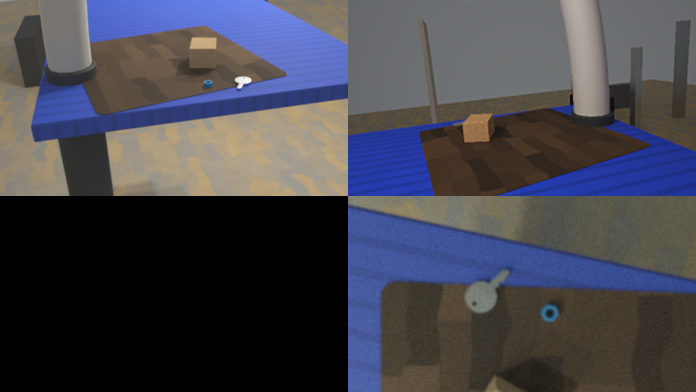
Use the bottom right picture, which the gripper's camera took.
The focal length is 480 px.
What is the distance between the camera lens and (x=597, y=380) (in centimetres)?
42.4

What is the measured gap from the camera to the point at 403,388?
1.349 feet

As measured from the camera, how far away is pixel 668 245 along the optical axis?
3.983 feet

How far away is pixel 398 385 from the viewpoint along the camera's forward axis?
1.347 feet
